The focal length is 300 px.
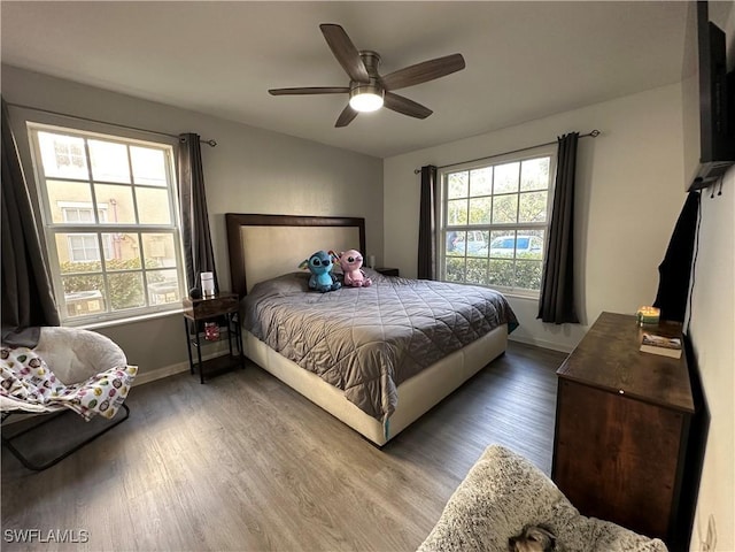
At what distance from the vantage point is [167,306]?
9.56 feet

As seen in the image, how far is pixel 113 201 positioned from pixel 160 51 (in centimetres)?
133

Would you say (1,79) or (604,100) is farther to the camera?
(604,100)

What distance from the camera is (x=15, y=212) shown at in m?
1.99

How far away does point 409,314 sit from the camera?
233 centimetres

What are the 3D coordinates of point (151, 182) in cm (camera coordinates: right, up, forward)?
(-199, 86, 279)

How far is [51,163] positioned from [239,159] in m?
1.44

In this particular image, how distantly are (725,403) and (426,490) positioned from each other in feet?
4.09

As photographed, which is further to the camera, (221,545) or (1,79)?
(1,79)

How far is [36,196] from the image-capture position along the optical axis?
87.1 inches

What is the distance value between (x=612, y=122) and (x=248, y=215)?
3.65 meters

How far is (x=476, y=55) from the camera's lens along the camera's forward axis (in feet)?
6.68

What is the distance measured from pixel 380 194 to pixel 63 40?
11.8ft

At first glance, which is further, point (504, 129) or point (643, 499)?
point (504, 129)

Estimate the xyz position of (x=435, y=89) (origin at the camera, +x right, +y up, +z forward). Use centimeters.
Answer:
(56, 152, 248)

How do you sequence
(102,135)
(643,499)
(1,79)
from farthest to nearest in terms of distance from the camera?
(102,135)
(1,79)
(643,499)

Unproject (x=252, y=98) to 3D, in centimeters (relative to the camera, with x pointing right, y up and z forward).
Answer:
(-99, 153, 261)

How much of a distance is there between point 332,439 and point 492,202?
10.4 feet

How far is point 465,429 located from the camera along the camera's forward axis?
2.03 metres

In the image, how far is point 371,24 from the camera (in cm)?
171

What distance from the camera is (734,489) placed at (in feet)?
2.20

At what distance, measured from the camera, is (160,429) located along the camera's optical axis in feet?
6.82

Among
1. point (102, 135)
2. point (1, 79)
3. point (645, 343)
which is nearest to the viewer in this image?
point (645, 343)
